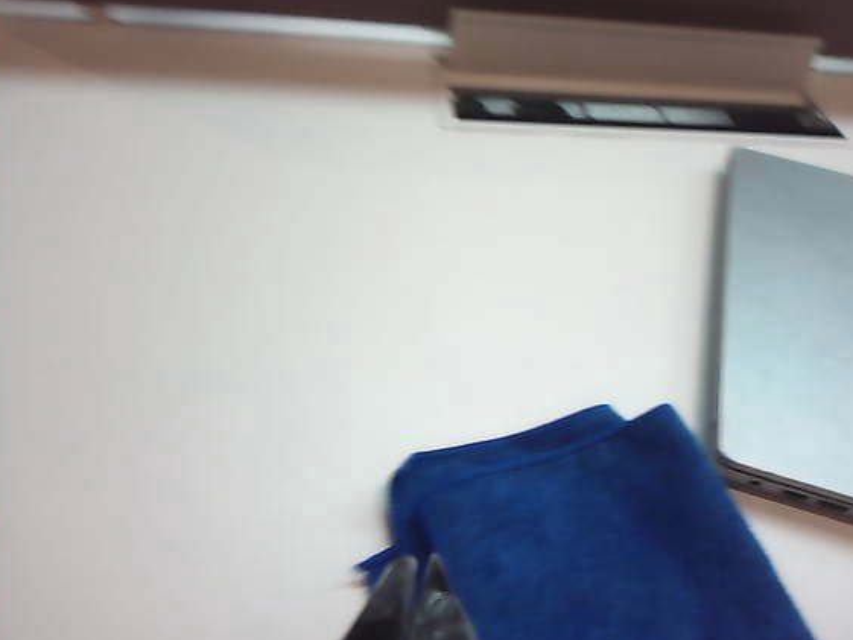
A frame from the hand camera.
Operator: Should a stitched panorama frame go on the left or right edge to reveal more space on the side of the gripper opposite the blue rag at (599, 551)?
Robot: left
Operator: Measuring the laptop at (840, 392)'s sideways offset from the gripper along the camera's left-to-right axis, is it positive or negative?
Robot: positive
Operator: Poking the blue rag at (599, 551) so it drifts away from the laptop at (840, 392): right or left side, as the camera sees it?
Robot: right
